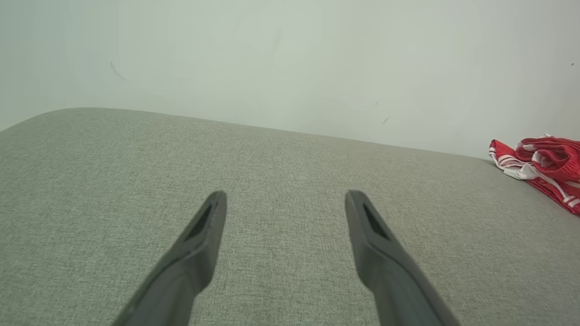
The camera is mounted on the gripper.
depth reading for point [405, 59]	58.2 cm
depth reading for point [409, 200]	31.7 cm
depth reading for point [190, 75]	56.0 cm
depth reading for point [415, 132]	65.2 cm
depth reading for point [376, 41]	56.3 cm
